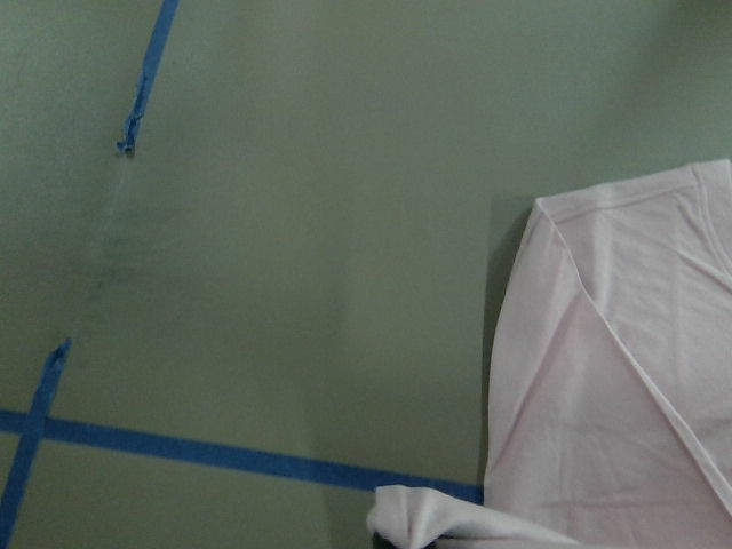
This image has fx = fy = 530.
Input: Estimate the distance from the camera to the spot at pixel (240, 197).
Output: 29.5 cm
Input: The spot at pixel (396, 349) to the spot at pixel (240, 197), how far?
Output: 12.0 cm
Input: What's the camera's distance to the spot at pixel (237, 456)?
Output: 25.4 cm
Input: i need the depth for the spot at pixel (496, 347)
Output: 27.1 cm
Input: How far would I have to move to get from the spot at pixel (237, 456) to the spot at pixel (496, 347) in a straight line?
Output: 13.8 cm
